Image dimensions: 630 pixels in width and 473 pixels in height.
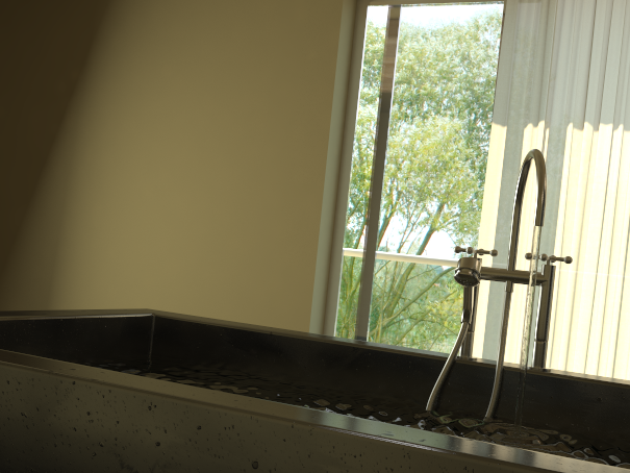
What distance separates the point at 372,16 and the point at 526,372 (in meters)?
3.34

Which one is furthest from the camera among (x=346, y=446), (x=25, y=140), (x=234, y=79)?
(x=25, y=140)

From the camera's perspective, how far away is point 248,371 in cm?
226

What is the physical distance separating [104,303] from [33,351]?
3306 millimetres

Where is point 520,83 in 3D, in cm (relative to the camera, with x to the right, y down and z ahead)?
(93, -69, 422)

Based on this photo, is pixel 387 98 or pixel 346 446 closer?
pixel 346 446

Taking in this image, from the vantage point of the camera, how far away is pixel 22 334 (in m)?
1.99

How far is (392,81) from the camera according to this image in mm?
4731

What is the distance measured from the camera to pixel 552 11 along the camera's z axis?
13.7ft

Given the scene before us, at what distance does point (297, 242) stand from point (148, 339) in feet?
7.81

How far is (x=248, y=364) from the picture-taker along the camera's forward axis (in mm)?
2258

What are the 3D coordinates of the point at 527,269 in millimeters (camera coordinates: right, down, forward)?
(958, 148, 4166)

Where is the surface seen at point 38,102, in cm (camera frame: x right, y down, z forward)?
(-167, -81, 559)

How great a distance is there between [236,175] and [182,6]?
103 centimetres

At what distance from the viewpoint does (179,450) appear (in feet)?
3.85

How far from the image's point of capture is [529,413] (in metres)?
1.94

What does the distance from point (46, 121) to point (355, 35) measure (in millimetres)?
1990

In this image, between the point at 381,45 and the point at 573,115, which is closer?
the point at 573,115

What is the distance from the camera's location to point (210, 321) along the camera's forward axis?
233 centimetres

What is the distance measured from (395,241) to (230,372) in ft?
8.22

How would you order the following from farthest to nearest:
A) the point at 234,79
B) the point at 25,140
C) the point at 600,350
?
the point at 25,140 > the point at 234,79 > the point at 600,350

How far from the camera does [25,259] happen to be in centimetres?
556
